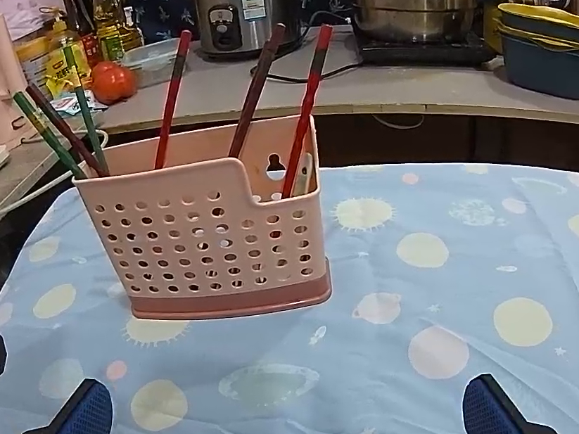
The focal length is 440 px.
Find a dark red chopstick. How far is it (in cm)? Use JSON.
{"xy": [186, 35], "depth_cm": 30.4}
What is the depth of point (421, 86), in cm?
68.7
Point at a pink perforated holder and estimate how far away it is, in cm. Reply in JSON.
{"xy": [198, 238], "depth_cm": 32.5}
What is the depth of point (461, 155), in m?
0.790
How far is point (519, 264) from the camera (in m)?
0.370
